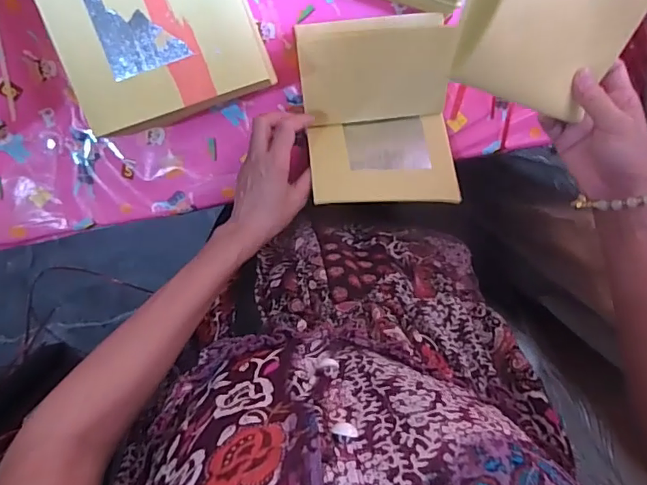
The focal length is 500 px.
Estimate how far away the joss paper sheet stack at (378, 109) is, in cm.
56.0
